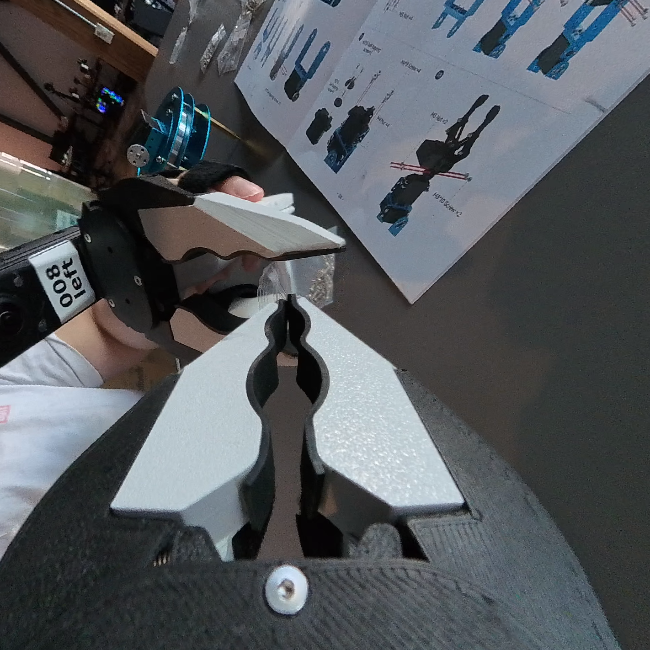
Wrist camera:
Distance of the instruction sheet at pixel x=471, y=86 from the lens?
A. 0.208 meters B. 0.387 meters

A

For the surface at x=460, y=195 and the grey table at pixel x=613, y=323, whose distance to the camera is larger?
A. the surface at x=460, y=195 B. the grey table at pixel x=613, y=323

A

If you measured straight from the grey table at pixel x=613, y=323 to the instruction sheet at pixel x=471, y=86 with a ruler, what would you get?
A. 0.238 meters B. 0.145 meters C. 0.390 meters D. 0.088 meters

B

I want to know how far the surface at x=606, y=548 is from the camera.
A. 0.069 meters B. 0.037 meters C. 0.020 meters D. 0.128 meters

D

